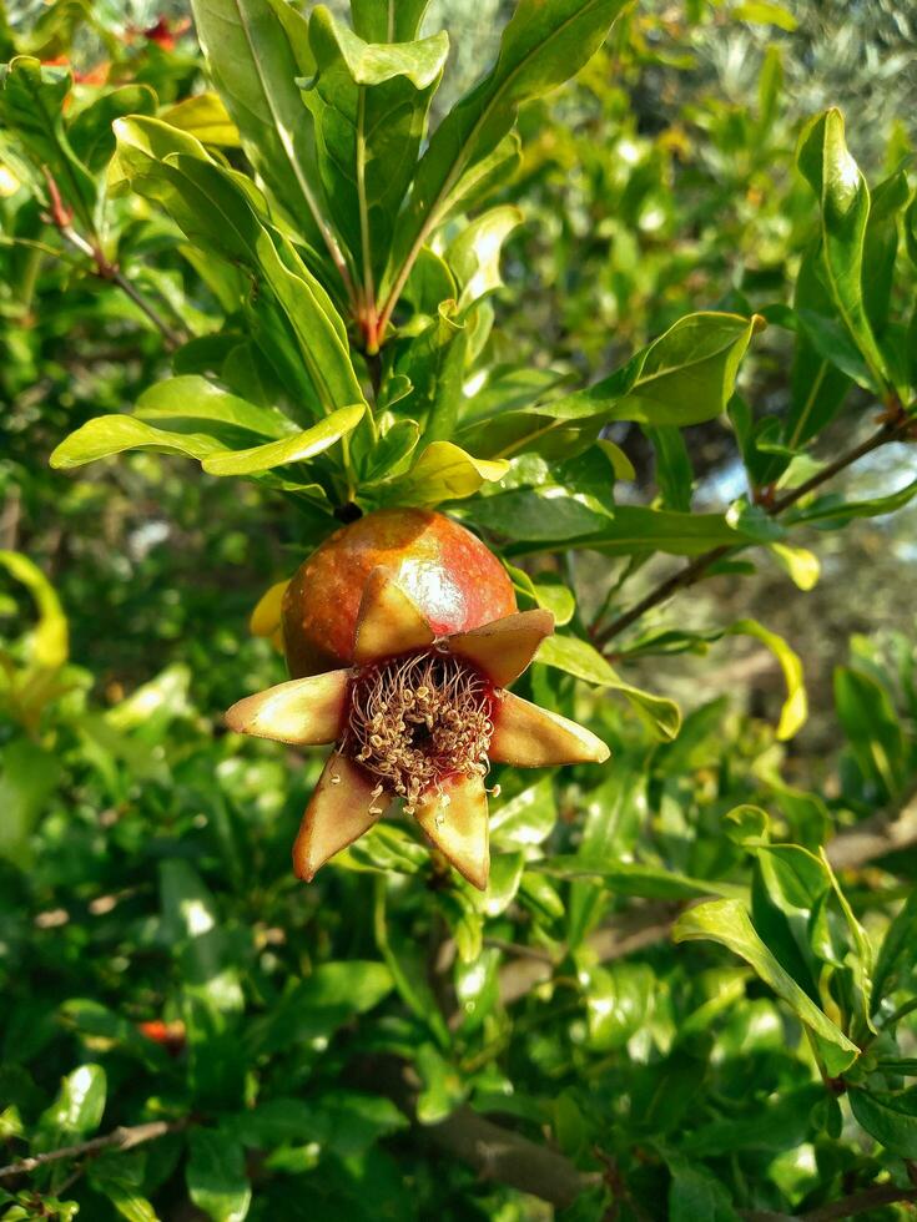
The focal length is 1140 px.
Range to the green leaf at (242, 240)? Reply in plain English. The camera is separated from the green leaf at (242, 240) by 175 millimeters.
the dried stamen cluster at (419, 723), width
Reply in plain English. The estimated width of the dried stamen cluster at (419, 723) is 24 millimeters.
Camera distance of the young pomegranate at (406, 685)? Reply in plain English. The camera is separated from the young pomegranate at (406, 685) by 175 millimeters.
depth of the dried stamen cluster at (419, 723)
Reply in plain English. The z-distance from the camera to the dried stamen cluster at (419, 723) is 177 millimeters.
